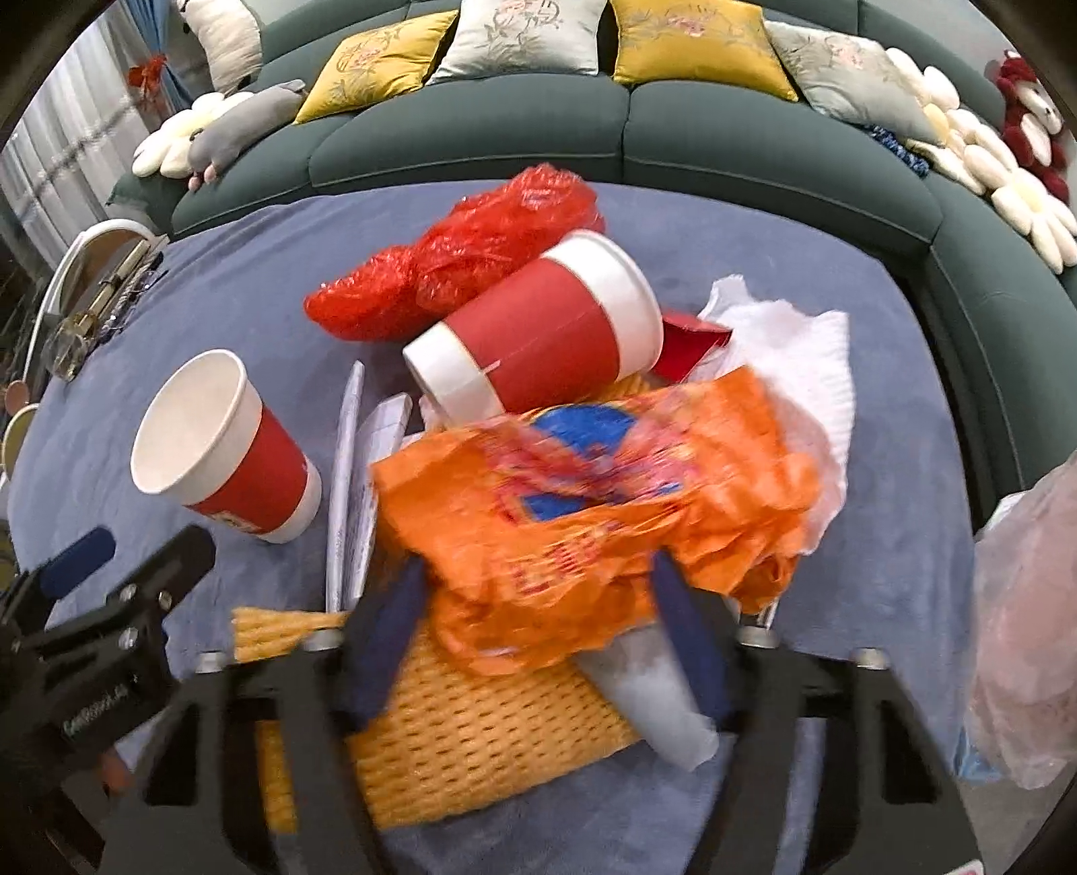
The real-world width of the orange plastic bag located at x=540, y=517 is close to 3 inches.
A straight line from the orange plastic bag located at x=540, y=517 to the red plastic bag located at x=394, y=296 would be 5 inches long.
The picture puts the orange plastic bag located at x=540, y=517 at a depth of 5 inches.
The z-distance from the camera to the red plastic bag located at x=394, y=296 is 7 inches.
